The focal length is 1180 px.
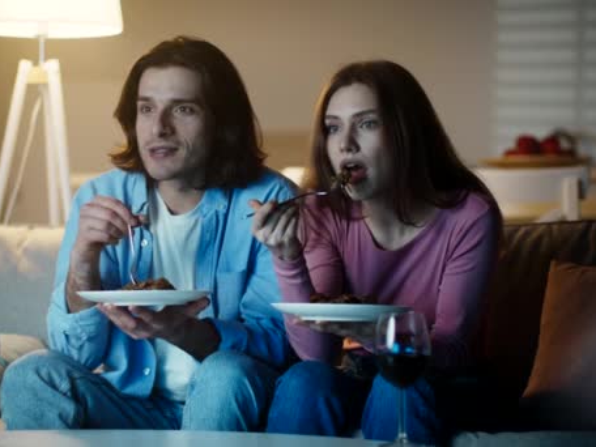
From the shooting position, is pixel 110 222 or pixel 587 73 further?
pixel 587 73

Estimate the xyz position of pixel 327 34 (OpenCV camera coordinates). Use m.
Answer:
(0.15, -0.97, 6.08)

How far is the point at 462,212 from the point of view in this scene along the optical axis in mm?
2194

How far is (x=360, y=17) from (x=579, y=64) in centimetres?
115

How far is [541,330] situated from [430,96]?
3890 millimetres

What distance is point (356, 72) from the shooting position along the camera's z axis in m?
2.27

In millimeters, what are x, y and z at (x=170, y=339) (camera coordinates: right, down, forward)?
(-221, 201, 2048)

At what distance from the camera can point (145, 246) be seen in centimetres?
226

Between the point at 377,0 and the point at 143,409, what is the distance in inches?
166

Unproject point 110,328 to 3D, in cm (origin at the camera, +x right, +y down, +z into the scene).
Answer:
(-36, 20, 224)

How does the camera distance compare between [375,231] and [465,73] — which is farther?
[465,73]

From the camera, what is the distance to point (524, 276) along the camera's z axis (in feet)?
7.95

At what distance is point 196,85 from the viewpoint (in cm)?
229

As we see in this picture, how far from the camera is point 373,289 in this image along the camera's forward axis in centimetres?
224

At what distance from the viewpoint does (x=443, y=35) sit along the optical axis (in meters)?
6.04

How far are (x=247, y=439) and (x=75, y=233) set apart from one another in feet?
2.67

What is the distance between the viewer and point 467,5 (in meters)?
6.05

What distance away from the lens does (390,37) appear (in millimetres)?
6049

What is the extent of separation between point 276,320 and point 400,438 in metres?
0.76

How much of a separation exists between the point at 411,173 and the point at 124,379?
661 mm

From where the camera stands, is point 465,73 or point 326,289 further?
point 465,73
